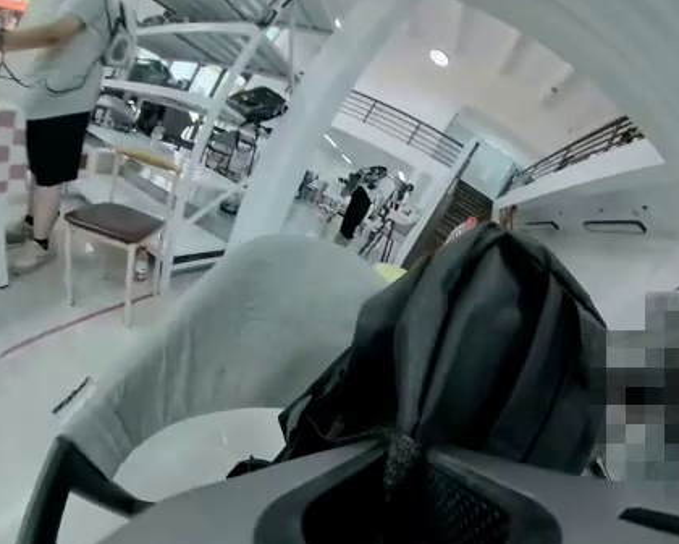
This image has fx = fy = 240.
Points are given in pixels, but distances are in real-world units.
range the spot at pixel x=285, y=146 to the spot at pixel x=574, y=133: 7.23 meters.
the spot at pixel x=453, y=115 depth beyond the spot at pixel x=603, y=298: 3.67 meters.
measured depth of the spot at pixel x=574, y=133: 4.17 meters.
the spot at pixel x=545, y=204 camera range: 3.19 meters.
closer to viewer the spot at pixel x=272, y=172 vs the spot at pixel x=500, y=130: The spot at pixel x=272, y=172.
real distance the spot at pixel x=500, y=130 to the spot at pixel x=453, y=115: 1.31 meters.
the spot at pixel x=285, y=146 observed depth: 1.47 meters.
